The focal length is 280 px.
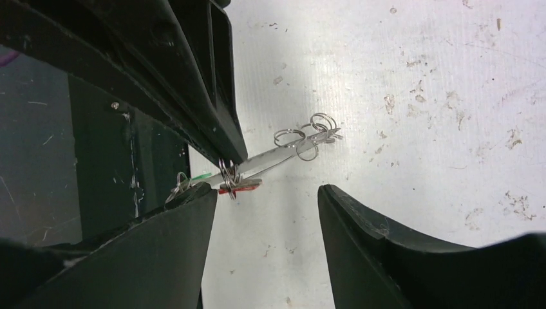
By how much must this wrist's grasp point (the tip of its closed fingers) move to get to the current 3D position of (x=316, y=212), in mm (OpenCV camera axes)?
(53, 46, 158)

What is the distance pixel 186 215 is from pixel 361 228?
6.0cm

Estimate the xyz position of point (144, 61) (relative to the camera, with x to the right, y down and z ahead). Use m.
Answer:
(-0.046, -0.034, 0.102)

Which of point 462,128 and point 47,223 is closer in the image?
point 462,128

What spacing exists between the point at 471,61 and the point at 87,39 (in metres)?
0.346

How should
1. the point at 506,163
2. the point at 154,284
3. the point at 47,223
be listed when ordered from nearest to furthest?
the point at 154,284
the point at 506,163
the point at 47,223

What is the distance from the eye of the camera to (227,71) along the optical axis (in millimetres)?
152

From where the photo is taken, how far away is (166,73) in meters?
0.105

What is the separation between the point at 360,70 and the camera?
0.303 meters

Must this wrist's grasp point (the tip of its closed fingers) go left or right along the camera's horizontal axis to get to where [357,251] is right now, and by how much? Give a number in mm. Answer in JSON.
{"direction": "right", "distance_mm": 29}

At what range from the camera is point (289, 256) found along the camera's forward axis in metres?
0.310

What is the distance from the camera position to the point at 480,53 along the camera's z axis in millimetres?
293

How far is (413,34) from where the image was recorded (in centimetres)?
29.8

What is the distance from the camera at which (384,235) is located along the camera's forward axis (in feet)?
0.250

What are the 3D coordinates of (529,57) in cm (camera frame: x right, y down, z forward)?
(27.0, -10.1, 28.9)

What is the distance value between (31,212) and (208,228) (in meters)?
0.324

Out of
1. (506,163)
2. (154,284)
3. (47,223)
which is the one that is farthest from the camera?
(47,223)

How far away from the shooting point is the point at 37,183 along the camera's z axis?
332 millimetres

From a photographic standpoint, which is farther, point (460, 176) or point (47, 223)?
point (47, 223)

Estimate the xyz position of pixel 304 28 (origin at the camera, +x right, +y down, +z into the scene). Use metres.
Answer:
(0.037, -0.138, 0.307)

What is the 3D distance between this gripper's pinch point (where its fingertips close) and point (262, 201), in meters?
0.166

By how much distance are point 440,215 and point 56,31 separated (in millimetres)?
342

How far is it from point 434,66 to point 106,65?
1.025 ft

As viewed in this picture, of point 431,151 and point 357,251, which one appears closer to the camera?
point 357,251

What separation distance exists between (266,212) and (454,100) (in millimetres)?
235

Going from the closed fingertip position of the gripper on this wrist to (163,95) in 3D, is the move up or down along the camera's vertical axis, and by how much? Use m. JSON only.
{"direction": "up", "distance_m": 0.042}

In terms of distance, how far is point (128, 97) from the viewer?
111 mm
